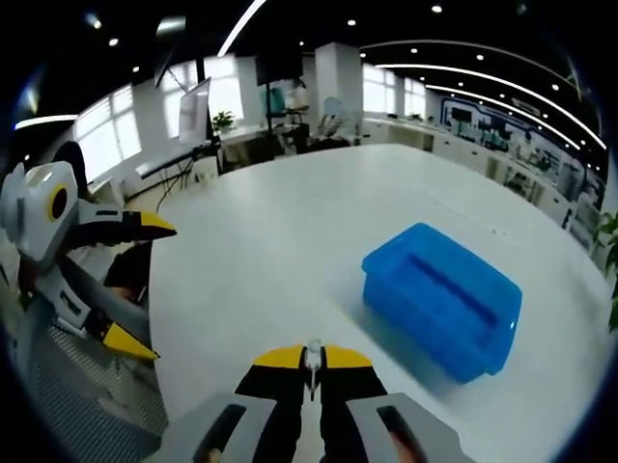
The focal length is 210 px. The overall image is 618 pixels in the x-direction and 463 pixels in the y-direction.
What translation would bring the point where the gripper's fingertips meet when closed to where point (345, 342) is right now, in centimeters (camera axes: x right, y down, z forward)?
(2.8, 2.7, 5.0)

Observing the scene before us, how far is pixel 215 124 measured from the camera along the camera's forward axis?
237.7 centimetres

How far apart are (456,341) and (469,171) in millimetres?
880

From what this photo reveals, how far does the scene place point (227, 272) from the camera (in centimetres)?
25.4

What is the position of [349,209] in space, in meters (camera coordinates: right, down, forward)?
(0.070, -0.072, 0.366)

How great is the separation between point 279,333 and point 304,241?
0.481 ft

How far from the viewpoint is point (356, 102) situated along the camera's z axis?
349.0 cm

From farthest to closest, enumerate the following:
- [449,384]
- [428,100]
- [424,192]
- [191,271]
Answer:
1. [428,100]
2. [424,192]
3. [191,271]
4. [449,384]

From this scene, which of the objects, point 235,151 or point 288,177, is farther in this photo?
point 235,151

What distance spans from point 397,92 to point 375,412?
6362 millimetres

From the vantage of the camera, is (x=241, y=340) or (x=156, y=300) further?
(x=156, y=300)

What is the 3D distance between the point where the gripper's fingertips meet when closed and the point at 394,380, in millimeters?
88

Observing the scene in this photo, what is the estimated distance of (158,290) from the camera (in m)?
0.228

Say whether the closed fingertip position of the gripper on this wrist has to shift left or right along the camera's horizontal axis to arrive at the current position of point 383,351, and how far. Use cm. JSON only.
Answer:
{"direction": "right", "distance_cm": 6.4}

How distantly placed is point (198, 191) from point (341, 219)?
16.65 inches

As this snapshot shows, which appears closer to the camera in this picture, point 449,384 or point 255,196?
point 449,384

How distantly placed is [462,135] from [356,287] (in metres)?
5.754

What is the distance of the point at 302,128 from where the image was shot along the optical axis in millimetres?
2088

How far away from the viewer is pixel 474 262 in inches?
7.07

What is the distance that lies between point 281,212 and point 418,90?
638.7cm

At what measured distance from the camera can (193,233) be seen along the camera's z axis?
33.3 centimetres

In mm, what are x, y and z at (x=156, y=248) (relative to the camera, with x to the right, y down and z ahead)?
(-290, -1, 306)

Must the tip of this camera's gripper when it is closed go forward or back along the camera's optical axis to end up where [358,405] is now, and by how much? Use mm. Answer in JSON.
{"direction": "back", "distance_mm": 72}

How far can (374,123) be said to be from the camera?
9.010 ft

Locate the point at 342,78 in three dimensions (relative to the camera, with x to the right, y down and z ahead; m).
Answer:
(0.628, -3.400, 2.984)

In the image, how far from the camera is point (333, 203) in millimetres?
387

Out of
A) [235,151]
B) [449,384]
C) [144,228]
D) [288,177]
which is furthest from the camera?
[235,151]
